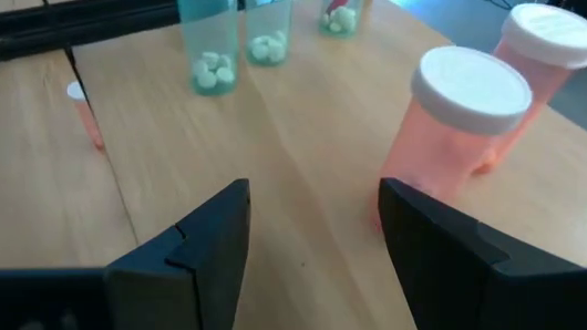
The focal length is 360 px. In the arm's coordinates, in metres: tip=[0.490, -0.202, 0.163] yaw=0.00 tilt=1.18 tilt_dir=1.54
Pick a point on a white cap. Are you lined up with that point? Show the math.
White cap: at (470, 90)
Where the gripper would land if it went straight down: (313, 228)
Gap right in the image ~ 0.029 m
Gap up in the image ~ 0.000 m
Image right, in the arm's axes = (cos(yaw), sin(yaw)) = (cos(0.00), sin(0.00)) = (1.000, 0.000)
Image up, in the arm's axes = (-sin(yaw), cos(yaw)) = (0.000, 1.000)
Move = gap right * image right + gap up * image up = 0.029 * (1.000, 0.000) + 0.000 * (0.000, 1.000) = (0.029, 0.000) m
New position = tip + move = (0.490, -0.202) + (0.029, 0.000) = (0.519, -0.202) m
Length of the move = sqrt(0.029**2 + 0.000**2) = 0.029 m
Lined up (within 0.02 m)? 0.029 >= 0.02, so no
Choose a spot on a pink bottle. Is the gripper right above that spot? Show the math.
Pink bottle: at (551, 42)
Where the gripper would land if it went straight down: (313, 228)
Gap right in the image ~ 0.062 m
Gap up in the image ~ 0.025 m
Image right, in the arm's axes = (cos(yaw), sin(yaw)) = (cos(0.00), sin(0.00)) = (1.000, 0.000)
Image up, in the arm's axes = (-sin(yaw), cos(yaw)) = (0.000, 1.000)
Move = gap right * image right + gap up * image up = 0.062 * (1.000, 0.000) + 0.025 * (0.000, 1.000) = (0.062, 0.025) m
New position = tip + move = (0.490, -0.202) + (0.062, 0.025) = (0.552, -0.177) m
Length of the move = sqrt(0.062**2 + 0.025**2) = 0.067 m
Lined up (within 0.02 m)? 0.067 >= 0.02, so no
